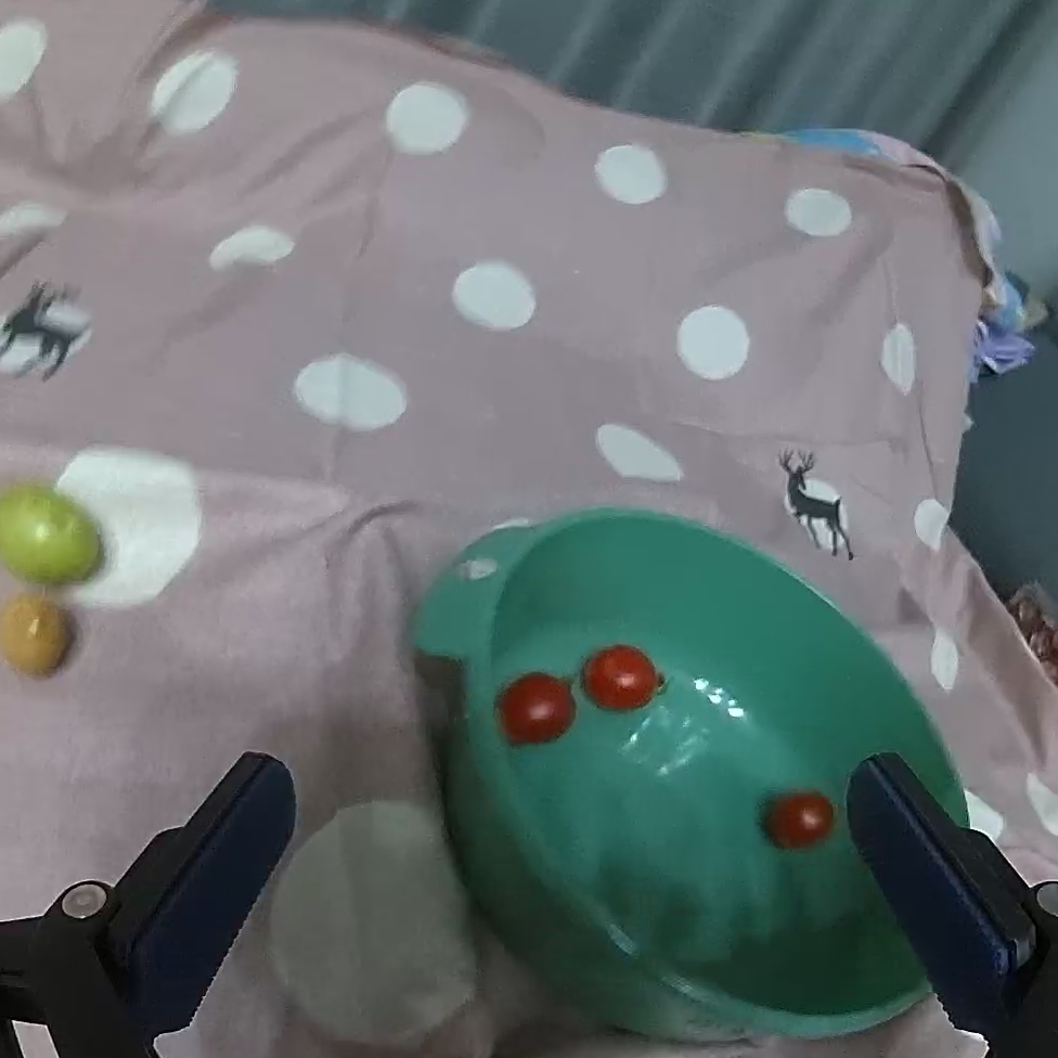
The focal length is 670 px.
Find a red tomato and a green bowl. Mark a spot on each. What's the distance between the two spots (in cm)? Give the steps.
Red tomato: at (534, 711), depth: about 24.6 cm
Green bowl: at (619, 857), depth: about 23.5 cm
Gap in the image plane: about 6.4 cm
Depth gap = 24.6 - 23.5 = 1.1 cm
Distance = sqrt(gap in the image plane^2 + depth gap^2) = sqrt(6.4^2 + 1.1^2) = 6.5 cm
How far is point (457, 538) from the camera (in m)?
0.29
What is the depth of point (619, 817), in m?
0.25
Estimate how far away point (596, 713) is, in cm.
27.8
